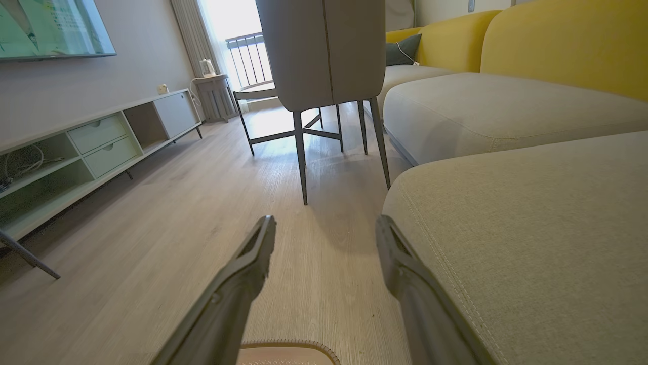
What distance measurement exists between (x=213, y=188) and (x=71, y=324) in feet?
2.87

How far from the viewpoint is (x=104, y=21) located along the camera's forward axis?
212.4 cm

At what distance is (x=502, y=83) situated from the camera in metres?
0.96

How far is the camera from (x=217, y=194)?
141.4 centimetres

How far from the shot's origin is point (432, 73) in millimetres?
1655

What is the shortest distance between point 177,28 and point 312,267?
398.0 centimetres

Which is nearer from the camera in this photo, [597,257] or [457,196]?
[597,257]

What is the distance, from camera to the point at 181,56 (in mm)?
3327

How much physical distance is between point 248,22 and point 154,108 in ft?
7.26

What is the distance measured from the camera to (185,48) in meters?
3.45

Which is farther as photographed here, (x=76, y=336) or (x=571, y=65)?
(x=571, y=65)

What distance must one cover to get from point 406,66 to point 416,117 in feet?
4.89

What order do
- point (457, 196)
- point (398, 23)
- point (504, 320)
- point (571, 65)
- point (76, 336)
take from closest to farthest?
point (504, 320) → point (457, 196) → point (76, 336) → point (571, 65) → point (398, 23)

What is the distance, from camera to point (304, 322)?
62.5 centimetres

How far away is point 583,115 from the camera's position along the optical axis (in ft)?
1.99

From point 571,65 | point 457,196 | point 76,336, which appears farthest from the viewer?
point 571,65

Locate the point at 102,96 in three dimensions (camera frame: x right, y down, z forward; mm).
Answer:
(-1823, -700, 2003)

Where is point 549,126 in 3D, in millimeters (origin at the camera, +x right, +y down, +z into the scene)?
(562, -136, 601)

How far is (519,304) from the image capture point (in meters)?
0.23

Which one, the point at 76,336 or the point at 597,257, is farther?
the point at 76,336

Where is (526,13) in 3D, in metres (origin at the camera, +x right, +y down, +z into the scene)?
(0.995, -0.817, 1.166)

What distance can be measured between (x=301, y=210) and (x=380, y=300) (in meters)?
0.55

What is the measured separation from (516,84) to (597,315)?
99.5cm
